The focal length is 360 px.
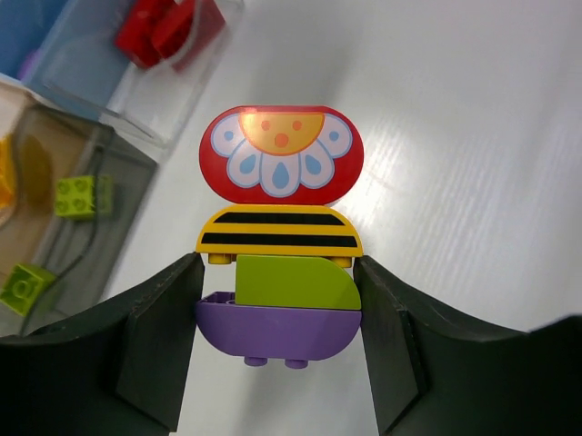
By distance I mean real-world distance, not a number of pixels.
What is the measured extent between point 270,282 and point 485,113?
0.720 feet

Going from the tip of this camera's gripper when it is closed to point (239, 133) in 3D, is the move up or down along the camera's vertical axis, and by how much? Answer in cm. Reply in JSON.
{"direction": "up", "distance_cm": 5.2}

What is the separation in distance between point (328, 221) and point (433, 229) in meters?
0.143

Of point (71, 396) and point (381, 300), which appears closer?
point (71, 396)

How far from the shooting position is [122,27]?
0.306 metres

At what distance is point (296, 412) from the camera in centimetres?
24.3

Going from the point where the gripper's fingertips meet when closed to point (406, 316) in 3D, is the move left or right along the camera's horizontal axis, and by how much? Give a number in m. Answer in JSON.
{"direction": "right", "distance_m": 0.033}

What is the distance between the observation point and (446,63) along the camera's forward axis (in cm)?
27.3

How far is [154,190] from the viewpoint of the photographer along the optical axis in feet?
0.984

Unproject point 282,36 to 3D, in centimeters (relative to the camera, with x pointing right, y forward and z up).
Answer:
(-1.0, 30.6, 15.7)

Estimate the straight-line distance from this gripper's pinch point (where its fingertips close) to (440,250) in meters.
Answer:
0.145

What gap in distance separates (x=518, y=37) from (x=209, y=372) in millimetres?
340

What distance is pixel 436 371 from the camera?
6.4 cm

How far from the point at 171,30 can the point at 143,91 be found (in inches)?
2.35

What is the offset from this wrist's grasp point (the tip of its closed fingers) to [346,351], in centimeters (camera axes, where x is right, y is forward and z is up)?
(4.3, 9.5, -7.3)

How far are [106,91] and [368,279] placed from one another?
1.009 ft

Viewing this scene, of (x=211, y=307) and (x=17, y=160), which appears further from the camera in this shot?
(x=17, y=160)

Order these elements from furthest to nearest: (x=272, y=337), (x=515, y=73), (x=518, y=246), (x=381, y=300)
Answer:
(x=515, y=73) → (x=518, y=246) → (x=272, y=337) → (x=381, y=300)

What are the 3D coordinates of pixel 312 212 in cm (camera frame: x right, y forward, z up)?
(0.7, 13.5, 0.2)

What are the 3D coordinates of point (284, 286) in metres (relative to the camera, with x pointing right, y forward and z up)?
(-0.004, 0.132, -0.025)

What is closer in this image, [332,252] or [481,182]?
[332,252]

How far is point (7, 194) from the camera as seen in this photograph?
11.33 inches

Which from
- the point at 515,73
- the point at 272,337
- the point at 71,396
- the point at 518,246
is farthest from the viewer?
the point at 515,73

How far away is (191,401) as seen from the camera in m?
0.258

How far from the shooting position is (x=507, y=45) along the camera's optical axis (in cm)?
26.6

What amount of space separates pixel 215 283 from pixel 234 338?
0.484 ft

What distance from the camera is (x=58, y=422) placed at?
2.44 inches
